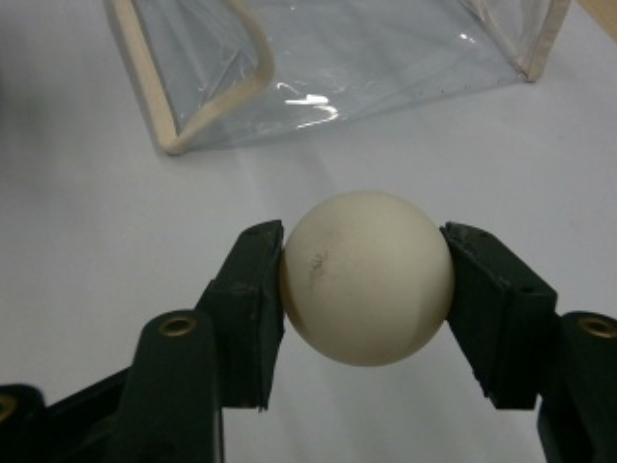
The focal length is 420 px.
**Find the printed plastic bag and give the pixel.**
There isn't a printed plastic bag in this view.

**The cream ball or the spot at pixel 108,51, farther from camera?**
the spot at pixel 108,51

